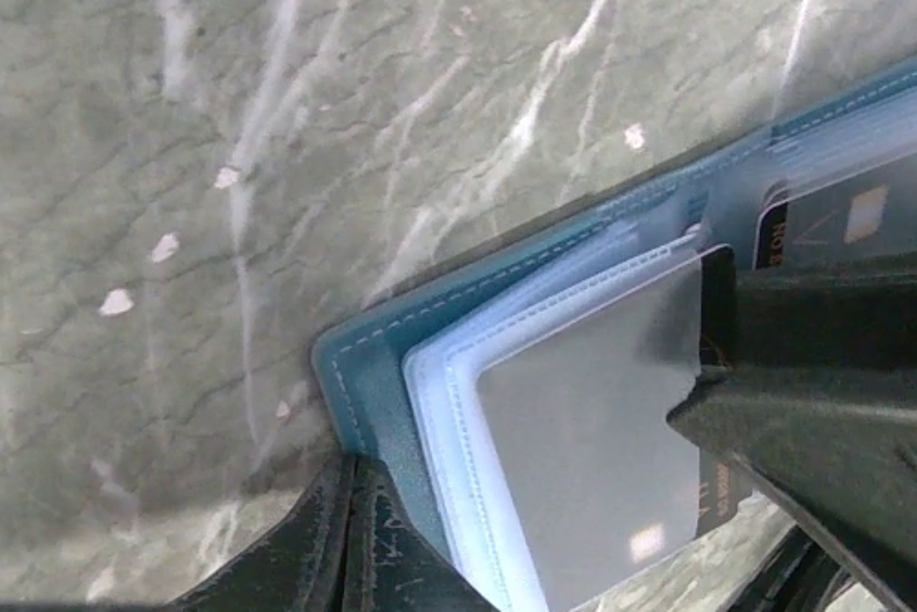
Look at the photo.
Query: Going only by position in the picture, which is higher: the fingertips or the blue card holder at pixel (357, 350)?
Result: the blue card holder at pixel (357, 350)
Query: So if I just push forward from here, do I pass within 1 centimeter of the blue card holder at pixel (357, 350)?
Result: no
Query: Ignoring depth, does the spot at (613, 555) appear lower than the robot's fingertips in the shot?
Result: yes
